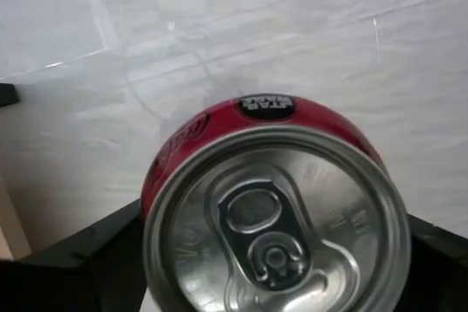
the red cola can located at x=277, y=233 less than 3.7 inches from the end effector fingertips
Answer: yes
